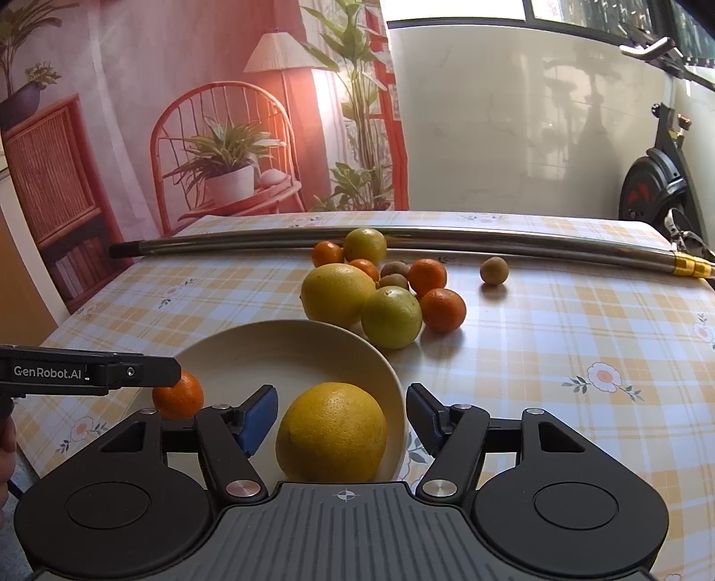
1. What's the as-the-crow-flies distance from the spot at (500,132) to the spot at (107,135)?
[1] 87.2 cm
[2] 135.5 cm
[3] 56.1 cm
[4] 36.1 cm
2
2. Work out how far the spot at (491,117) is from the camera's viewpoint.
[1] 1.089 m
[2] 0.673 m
1
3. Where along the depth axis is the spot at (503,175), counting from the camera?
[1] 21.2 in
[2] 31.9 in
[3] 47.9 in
3
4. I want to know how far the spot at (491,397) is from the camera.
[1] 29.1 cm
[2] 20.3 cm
2
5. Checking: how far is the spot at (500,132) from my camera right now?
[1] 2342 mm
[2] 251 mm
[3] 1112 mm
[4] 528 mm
3
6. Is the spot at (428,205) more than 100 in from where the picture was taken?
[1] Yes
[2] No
2
